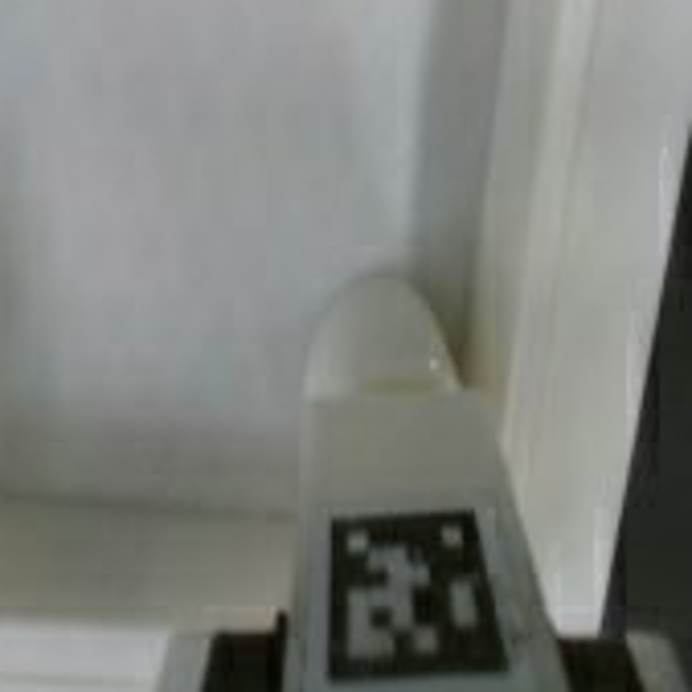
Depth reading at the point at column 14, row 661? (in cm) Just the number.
12.4
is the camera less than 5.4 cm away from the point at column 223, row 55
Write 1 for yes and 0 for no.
0
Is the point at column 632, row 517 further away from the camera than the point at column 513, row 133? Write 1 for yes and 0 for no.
1
